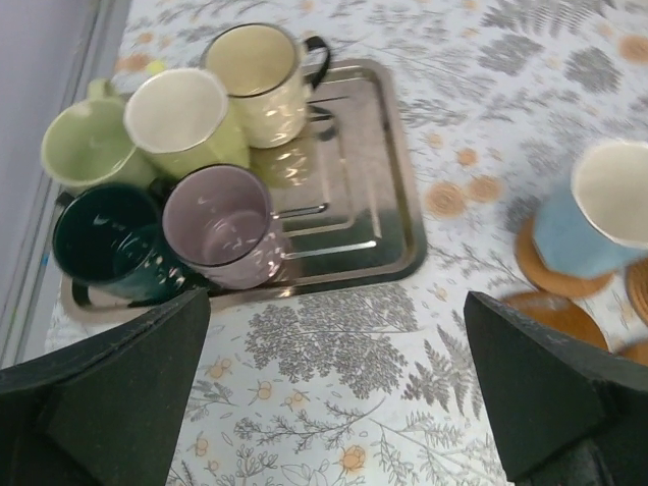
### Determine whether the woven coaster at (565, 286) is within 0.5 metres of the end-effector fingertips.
Yes

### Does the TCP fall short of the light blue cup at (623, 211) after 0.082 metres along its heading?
Yes

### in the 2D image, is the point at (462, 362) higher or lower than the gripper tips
Lower

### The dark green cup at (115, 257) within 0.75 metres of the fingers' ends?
Yes

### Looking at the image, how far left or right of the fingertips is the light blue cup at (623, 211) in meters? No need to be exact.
Right: 0.22 metres

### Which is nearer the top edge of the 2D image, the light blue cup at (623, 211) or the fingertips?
The light blue cup at (623, 211)

